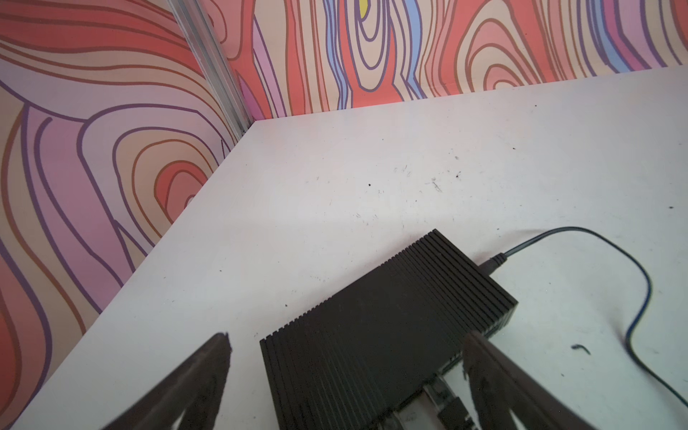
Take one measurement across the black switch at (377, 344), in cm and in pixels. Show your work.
Real span ~ 13.9 cm
Endpoints: (275, 410), (487, 274)
Span in the image = sqrt((487 - 275)**2 + (410 - 274)**2) = 252 px
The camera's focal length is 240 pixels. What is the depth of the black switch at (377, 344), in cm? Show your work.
Distance from the camera = focal length * real span / span in the image = 240 * 13.9 / 252 = 13.2 cm
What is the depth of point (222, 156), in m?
0.46
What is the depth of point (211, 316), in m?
0.20
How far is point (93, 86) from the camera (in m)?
0.27
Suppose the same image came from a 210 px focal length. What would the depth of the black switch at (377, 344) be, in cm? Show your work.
Distance from the camera = focal length * real span / span in the image = 210 * 13.9 / 252 = 11.6 cm
